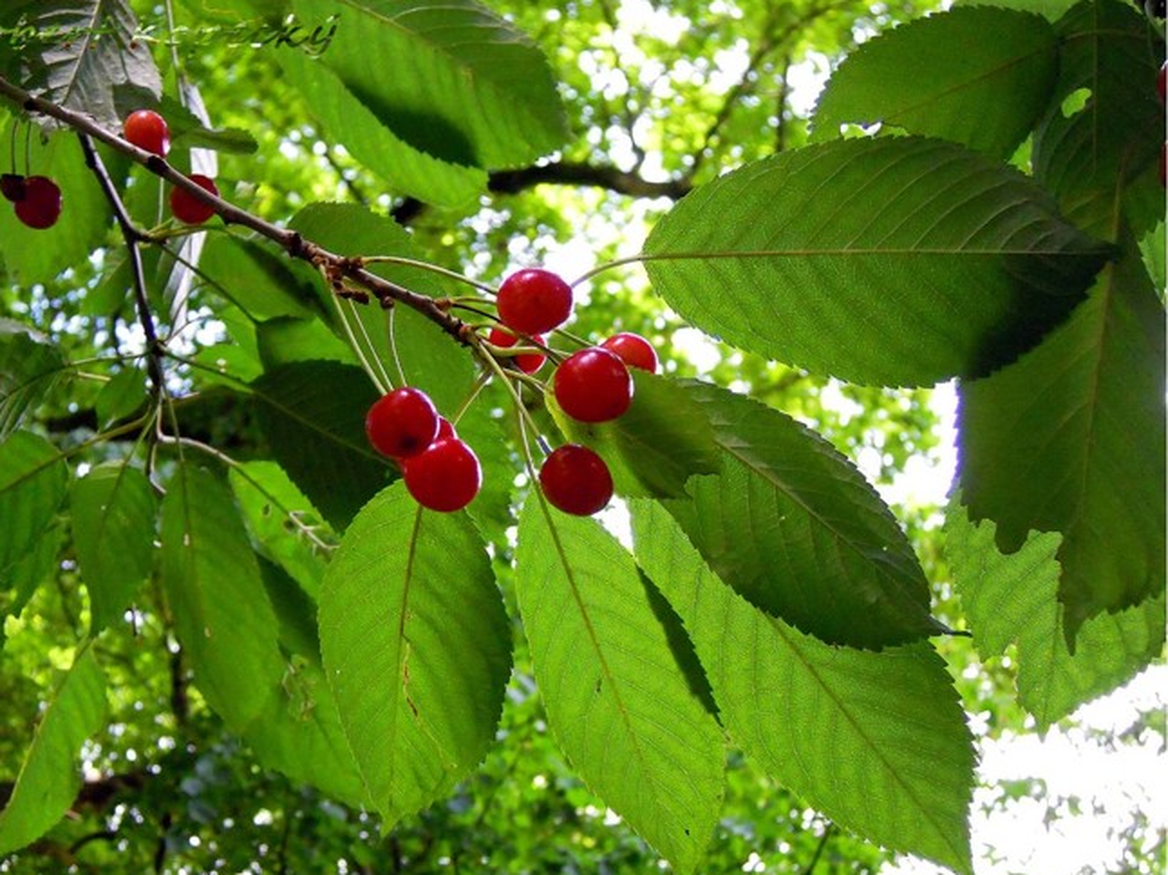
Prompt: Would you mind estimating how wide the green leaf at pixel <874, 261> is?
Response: 0.040 m, roughly.

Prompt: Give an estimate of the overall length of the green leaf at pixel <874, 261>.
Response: Around 0.075 m long.

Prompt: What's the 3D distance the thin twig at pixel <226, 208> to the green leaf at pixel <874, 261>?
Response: Around 0.110 m, point to point.

